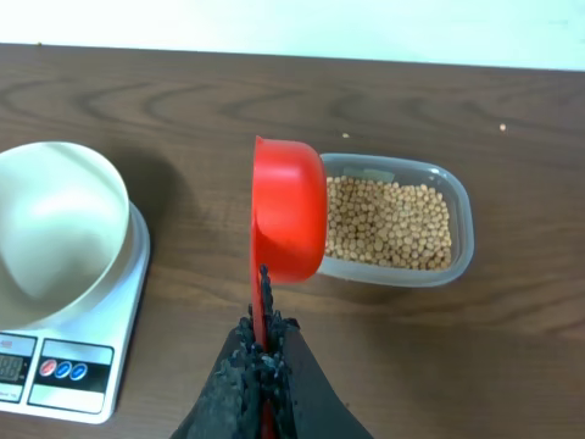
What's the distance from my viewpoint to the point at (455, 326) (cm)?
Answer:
39.0 cm
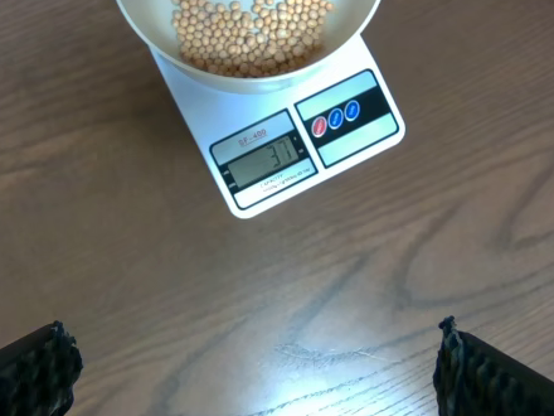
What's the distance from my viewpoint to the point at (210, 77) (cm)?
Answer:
22.8 cm
